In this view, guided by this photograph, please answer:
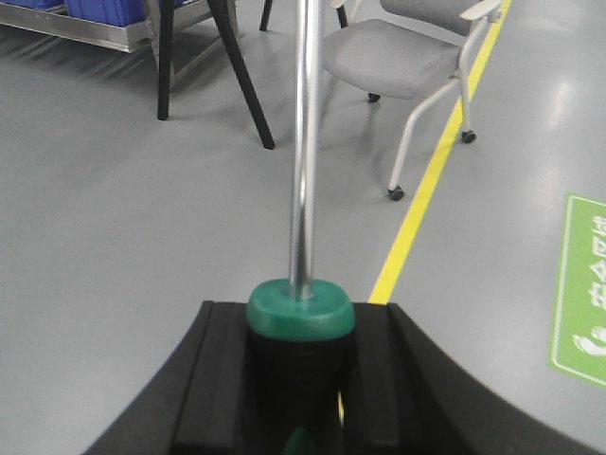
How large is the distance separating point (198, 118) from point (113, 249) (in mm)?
801

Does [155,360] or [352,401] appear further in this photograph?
[155,360]

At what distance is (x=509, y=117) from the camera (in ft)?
7.056

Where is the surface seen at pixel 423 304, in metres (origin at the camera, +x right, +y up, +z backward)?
(0.371, -0.285, -1.435)

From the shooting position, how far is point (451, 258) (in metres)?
1.563

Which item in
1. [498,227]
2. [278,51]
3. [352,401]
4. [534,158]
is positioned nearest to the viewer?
[352,401]

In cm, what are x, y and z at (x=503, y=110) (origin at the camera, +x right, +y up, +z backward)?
(93.2, 46.8, -218.8)

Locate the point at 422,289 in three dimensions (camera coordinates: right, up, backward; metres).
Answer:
(0.379, -0.245, -1.474)

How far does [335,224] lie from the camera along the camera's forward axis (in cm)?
167.6

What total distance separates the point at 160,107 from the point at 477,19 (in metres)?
1.344

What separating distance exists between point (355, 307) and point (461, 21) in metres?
1.772

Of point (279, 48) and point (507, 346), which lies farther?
point (279, 48)

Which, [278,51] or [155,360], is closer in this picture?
[155,360]

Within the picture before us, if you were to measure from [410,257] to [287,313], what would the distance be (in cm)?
151.3

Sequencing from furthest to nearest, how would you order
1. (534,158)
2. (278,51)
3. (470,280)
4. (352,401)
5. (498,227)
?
(278,51) > (534,158) > (498,227) > (470,280) > (352,401)

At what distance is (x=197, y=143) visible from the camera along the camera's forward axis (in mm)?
2025

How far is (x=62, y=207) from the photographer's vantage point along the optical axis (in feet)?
5.740

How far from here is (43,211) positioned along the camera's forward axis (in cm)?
173.0

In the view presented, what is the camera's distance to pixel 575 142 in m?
2.012

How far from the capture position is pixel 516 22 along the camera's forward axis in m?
2.863

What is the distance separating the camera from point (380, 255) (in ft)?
5.163

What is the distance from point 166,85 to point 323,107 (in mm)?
706

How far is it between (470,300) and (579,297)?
33.7 cm
